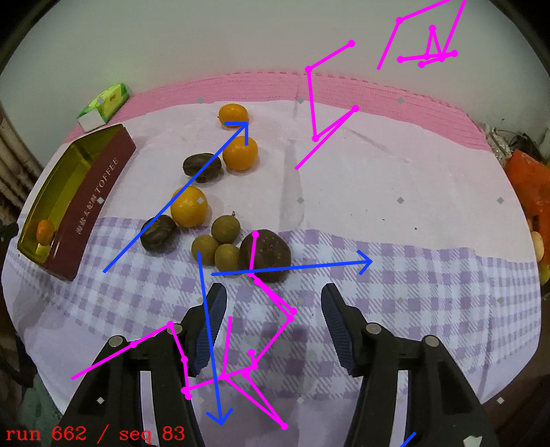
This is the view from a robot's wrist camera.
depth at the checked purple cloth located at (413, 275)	6.5 inches
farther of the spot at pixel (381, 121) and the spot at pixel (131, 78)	The spot at pixel (131, 78)
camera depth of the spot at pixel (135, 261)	7.1 inches
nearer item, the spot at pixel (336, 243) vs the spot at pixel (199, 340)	The spot at pixel (199, 340)
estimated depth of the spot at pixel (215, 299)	3.9 inches
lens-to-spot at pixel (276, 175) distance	8.7 inches
